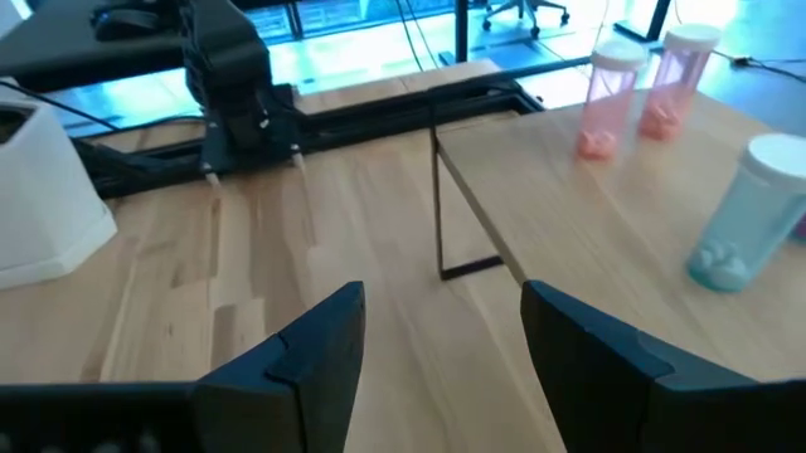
tool-frame planar fingertip move to the pink bottle at column 693, row 38: right 137 millimetres, up 74 millimetres
the light blue bottle at column 760, row 213 lateral position vs fingertips: right 113 millimetres
end effector to the pink bottle at column 693, row 38 axial: 138 millimetres
depth reading for the light blue bottle at column 760, row 213: 143 millimetres
